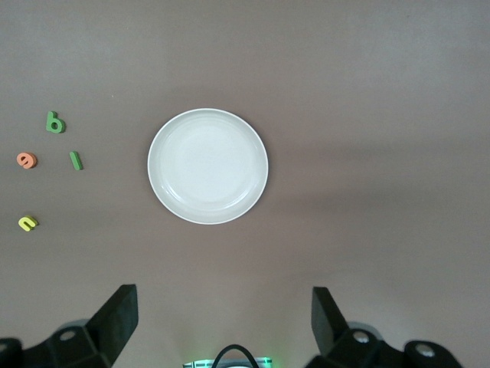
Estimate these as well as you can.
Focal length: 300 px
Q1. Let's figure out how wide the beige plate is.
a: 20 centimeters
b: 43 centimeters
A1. a: 20 centimeters

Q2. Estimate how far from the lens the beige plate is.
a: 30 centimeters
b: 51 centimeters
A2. b: 51 centimeters

